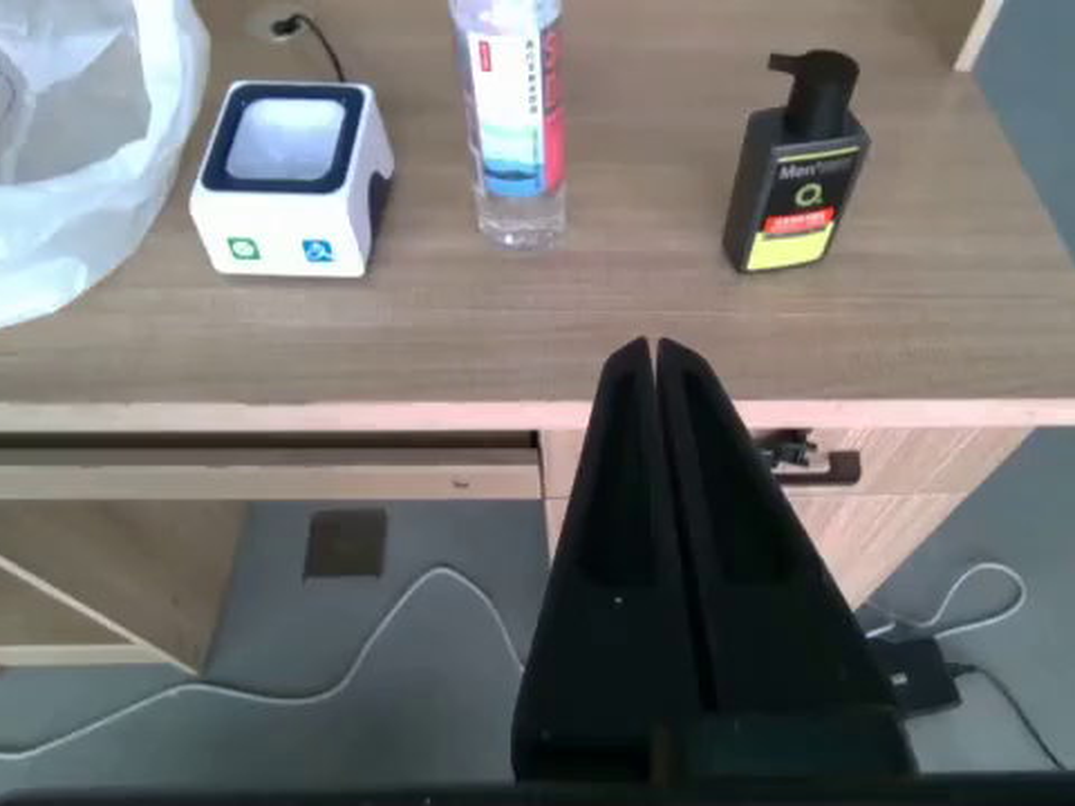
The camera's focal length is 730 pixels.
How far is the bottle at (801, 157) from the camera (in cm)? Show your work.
True size ≈ 13.5 cm
Opposite edges: (774, 267), (828, 52)
Size in pixels = √((828 - 774)² + (267 - 52)²) = 222 px
Distance from the camera = focal length × true size / size in pixels = 730 × 13.5 / 222 = 44.4 cm
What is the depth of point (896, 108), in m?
0.59
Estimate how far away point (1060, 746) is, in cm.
103.1
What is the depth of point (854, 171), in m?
0.43
